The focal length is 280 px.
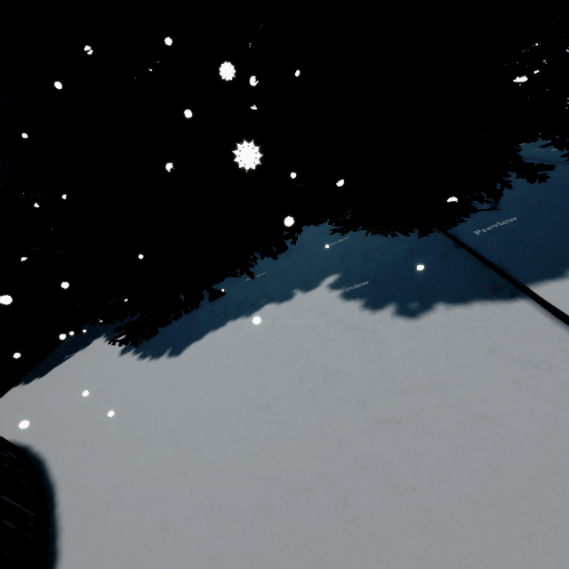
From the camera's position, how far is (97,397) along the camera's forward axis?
657 cm

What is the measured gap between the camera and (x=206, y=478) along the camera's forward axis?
3.44 meters

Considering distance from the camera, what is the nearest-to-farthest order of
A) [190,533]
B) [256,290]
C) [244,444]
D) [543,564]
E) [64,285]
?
1. [543,564]
2. [190,533]
3. [244,444]
4. [64,285]
5. [256,290]

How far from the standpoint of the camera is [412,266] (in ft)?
16.9

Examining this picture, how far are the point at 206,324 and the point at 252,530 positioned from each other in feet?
15.9

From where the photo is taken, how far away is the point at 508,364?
2938 mm

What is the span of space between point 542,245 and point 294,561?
15.5 ft

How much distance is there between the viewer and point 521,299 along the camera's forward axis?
139 inches

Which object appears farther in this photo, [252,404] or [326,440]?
[252,404]

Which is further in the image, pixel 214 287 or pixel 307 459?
pixel 214 287

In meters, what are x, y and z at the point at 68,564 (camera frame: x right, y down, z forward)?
(-2.56, 3.30, 3.36)

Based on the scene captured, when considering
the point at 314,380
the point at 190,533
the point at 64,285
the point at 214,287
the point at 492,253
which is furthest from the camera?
the point at 214,287

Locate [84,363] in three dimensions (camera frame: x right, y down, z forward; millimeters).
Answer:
(-6304, 2474, 8945)

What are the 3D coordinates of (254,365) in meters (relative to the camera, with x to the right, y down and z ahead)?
(-0.51, 1.39, 4.85)

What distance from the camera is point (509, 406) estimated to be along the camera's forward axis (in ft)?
8.57

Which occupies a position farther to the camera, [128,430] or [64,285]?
[64,285]

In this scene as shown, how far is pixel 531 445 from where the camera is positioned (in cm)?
231

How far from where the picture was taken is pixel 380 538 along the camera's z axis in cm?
227

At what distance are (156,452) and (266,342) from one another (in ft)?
7.73

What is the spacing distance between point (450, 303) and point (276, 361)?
2.74 metres

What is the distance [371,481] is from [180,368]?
443cm

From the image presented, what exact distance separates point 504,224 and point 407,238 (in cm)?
172

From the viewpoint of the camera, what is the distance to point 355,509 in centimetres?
250
